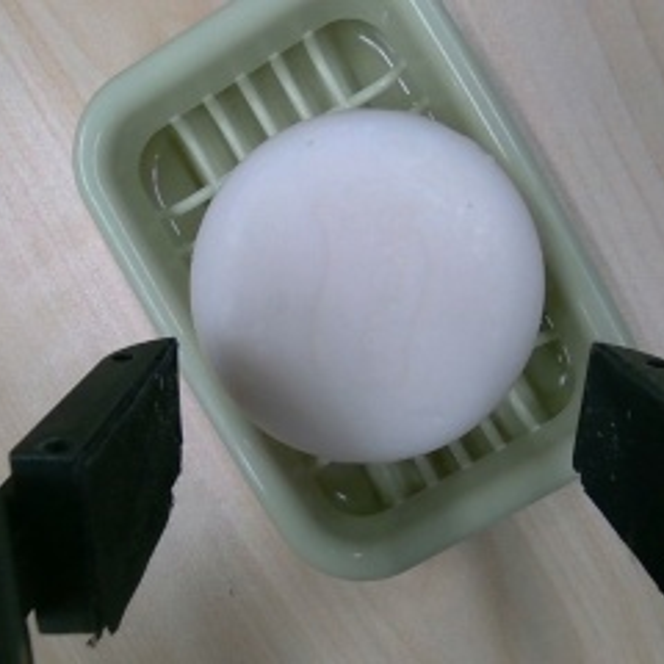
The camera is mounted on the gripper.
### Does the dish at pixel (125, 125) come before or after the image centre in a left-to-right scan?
Before

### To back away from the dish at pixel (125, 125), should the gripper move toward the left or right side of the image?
Right

